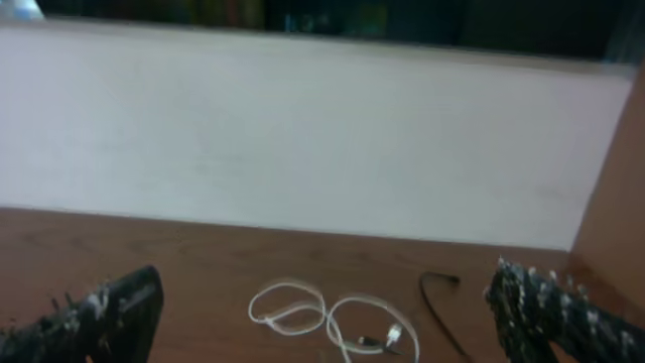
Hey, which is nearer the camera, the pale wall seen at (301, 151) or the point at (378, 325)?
The point at (378, 325)
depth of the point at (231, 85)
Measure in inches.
23.4 in
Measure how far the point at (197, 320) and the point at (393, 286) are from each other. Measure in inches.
12.0 in
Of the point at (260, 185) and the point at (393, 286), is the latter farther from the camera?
No
